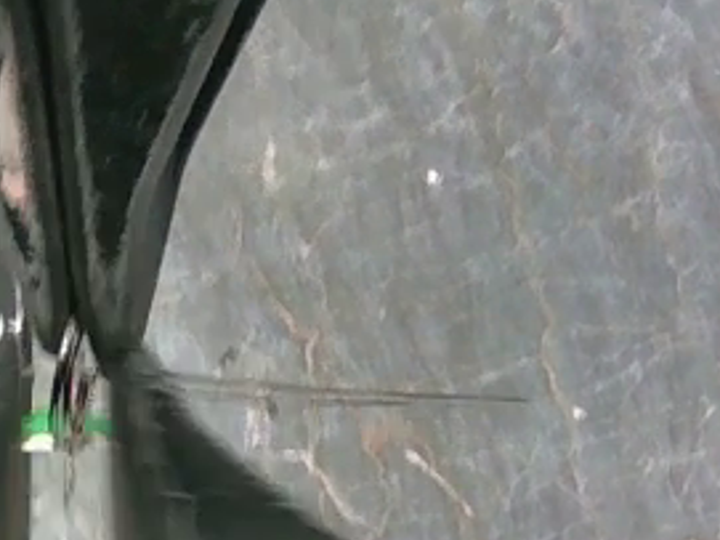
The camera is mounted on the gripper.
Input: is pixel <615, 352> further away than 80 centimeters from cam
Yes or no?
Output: no
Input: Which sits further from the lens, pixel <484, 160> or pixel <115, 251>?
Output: pixel <484, 160>
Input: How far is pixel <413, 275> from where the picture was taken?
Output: 47.2 centimeters
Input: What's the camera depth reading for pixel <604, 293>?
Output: 48.0 centimeters
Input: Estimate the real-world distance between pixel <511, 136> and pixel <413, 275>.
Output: 6.8 centimeters
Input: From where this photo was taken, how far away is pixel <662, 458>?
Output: 47.5 centimeters
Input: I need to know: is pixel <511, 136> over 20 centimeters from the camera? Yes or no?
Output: yes
